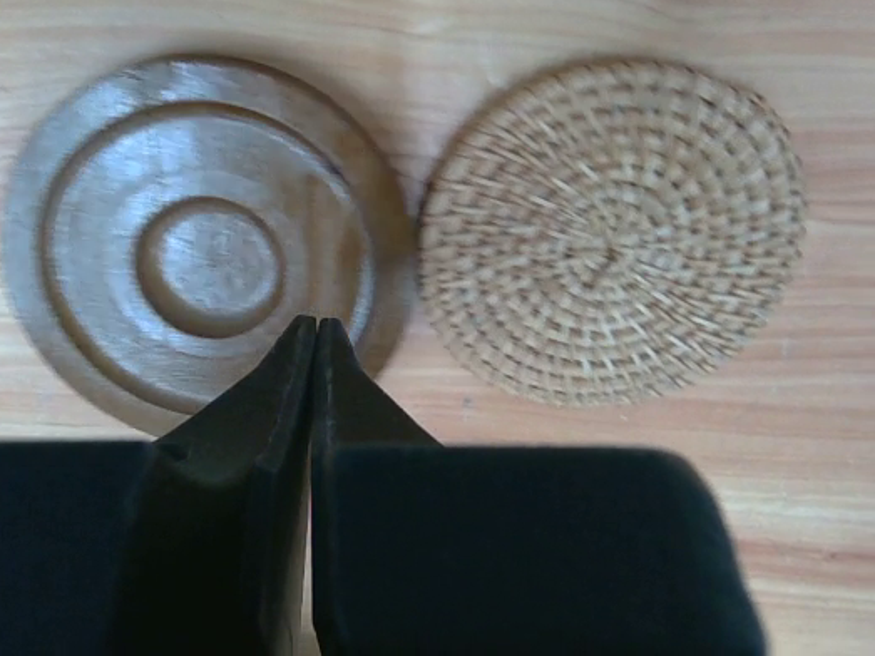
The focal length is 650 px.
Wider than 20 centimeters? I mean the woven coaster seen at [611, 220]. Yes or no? No.
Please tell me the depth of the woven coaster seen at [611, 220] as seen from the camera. 16.7 centimeters.
